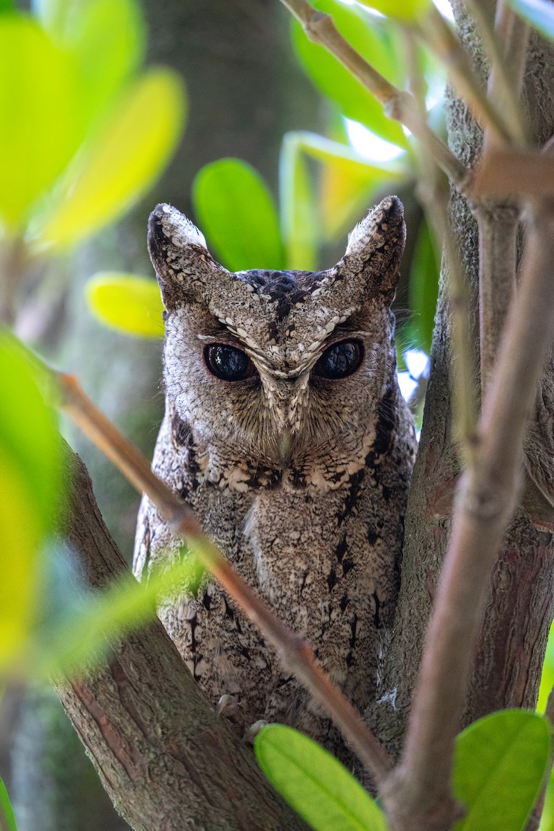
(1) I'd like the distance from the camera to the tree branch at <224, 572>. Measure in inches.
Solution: Roughly 16.5 inches.
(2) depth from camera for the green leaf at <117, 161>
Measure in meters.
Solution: 0.355 meters from the camera.
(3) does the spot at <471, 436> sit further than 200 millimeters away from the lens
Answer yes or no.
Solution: yes
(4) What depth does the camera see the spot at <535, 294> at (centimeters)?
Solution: 36.3 centimeters.
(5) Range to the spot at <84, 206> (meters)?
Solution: It's roughly 0.354 meters from the lens.
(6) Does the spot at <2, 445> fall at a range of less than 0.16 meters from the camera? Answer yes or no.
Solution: no
